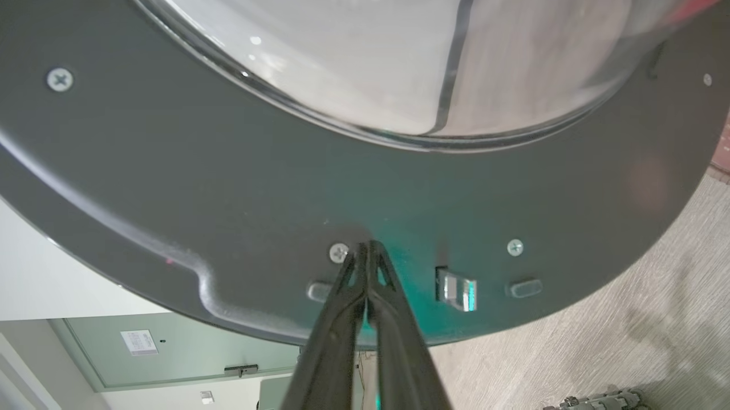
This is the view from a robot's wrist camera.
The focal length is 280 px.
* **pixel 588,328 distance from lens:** 0.512 meters.
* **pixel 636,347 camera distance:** 0.433 meters.
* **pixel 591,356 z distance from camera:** 0.504 meters.
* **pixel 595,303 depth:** 0.500 meters.
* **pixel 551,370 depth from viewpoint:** 0.583 meters.
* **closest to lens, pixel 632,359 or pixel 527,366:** Pixel 632,359.
